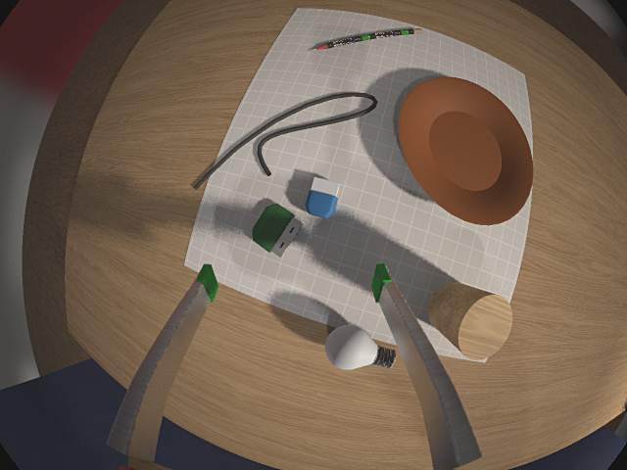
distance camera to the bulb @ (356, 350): 15 centimeters
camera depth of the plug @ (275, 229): 19 centimeters
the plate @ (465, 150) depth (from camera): 18 centimeters
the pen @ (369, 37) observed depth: 19 centimeters
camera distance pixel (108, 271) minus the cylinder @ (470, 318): 12 centimeters
